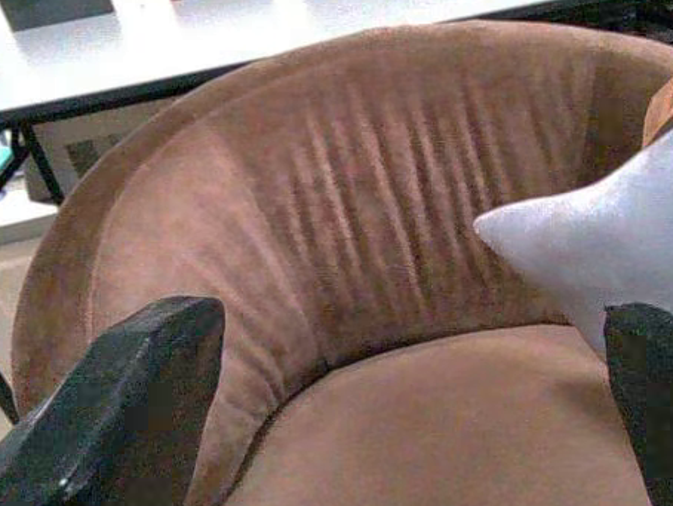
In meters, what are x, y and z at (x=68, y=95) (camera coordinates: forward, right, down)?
(0.822, -0.354, -0.208)

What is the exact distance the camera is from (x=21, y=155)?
4.291 ft

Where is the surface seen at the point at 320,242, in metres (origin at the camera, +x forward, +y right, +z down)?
(0.721, -0.017, -0.012)

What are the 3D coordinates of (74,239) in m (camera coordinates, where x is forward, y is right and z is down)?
(0.601, -0.254, -0.013)

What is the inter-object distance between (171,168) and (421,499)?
429 mm

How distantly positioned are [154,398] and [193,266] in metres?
0.579

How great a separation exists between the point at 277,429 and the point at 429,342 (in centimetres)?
22.6

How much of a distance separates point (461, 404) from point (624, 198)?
0.399 meters

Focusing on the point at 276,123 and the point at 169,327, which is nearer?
the point at 169,327

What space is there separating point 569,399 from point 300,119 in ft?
1.462

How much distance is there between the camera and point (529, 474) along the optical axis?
57.8 cm

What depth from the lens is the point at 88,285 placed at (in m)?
0.570

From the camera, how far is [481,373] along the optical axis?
72.1 centimetres

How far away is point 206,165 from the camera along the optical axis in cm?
68.2

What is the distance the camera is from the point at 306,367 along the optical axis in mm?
751

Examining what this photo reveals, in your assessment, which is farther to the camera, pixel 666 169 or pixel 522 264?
pixel 522 264

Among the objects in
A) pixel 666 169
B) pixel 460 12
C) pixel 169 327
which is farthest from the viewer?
pixel 460 12

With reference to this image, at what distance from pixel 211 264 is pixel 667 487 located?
60.0 centimetres

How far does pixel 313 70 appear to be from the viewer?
29.22 inches

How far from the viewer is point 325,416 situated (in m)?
0.710

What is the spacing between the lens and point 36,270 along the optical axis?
1.944 feet

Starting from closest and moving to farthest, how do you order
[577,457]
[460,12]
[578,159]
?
[577,457] < [578,159] < [460,12]

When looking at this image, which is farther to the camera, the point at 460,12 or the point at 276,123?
the point at 460,12
